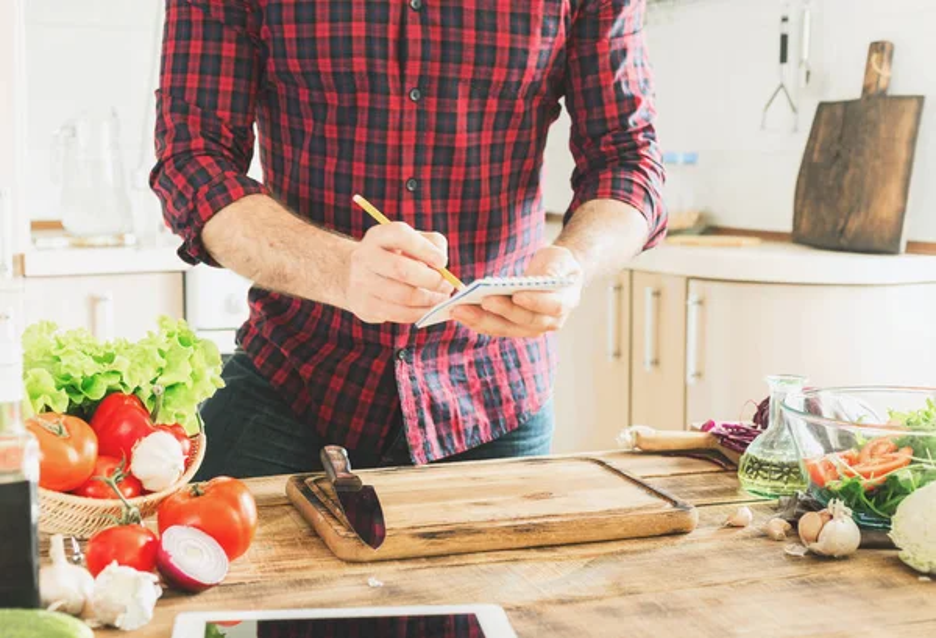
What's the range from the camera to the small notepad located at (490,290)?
1.976 m.
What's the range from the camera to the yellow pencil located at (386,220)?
2.127 m.
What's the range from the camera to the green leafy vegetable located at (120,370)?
1.967 m.
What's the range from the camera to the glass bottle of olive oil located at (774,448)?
2.158 m.
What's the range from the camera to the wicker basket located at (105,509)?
1.920 m.
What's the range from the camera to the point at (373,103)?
2.473 m.
